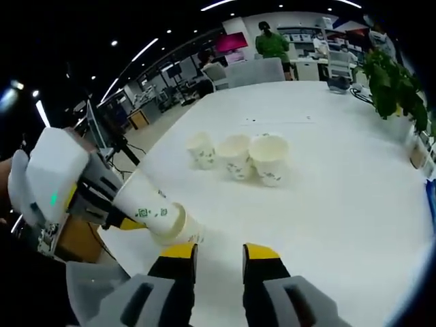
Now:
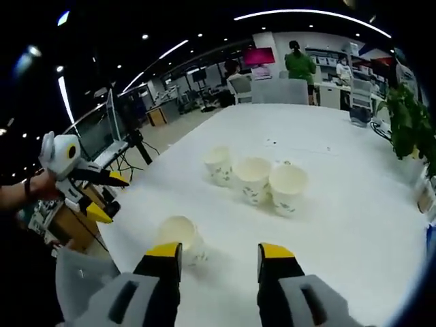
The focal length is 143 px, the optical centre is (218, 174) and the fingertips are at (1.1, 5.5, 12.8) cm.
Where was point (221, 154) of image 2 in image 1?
[201, 138]
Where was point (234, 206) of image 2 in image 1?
[220, 185]
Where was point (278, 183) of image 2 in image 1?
[258, 153]
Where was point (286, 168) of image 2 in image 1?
[265, 139]
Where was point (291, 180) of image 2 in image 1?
[271, 148]
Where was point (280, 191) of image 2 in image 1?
[261, 160]
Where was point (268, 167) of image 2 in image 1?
[247, 142]
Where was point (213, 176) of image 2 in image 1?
[197, 160]
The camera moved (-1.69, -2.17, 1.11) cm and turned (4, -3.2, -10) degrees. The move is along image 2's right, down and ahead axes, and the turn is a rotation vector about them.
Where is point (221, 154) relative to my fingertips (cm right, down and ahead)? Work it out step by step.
In image 1: (201, 138)
Lens distortion: small
With the camera's turn undone = (201, 138) rotated by (-4, 3.2, 10) degrees = (215, 147)
Disparity in y = 147 - 154 = -7 px, too small to triangulate
Estimated depth: about 34.8 cm
Right of the camera = (x - centre x) * depth / focal length = (221 - 218) * 34.8 / 143 = 0.7 cm
Down from the camera = (y - centre y) * depth / focal length = (154 - 174) * 34.8 / 143 = -4.9 cm
From the fingertips = (right, down, depth) - fingertips = (0.7, -4.9, 34.8) - (1.1, 5.5, 12.8) = (-0.4, -10.4, 22.0) cm
Is that point where the fingertips would close? no
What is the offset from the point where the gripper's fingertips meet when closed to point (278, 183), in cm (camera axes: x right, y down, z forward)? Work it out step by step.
In image 1: (258, 153)
Lens distortion: too large to triangulate
Estimated depth: about 23.0 cm
Right of the camera: about 10.2 cm
Down from the camera: about 1.5 cm
From the fingertips = (right, down, depth) - fingertips = (10.2, 1.5, 23.0) - (1.1, 5.5, 12.8) = (9.1, -4.0, 10.2) cm
Is that point where the fingertips would close? no
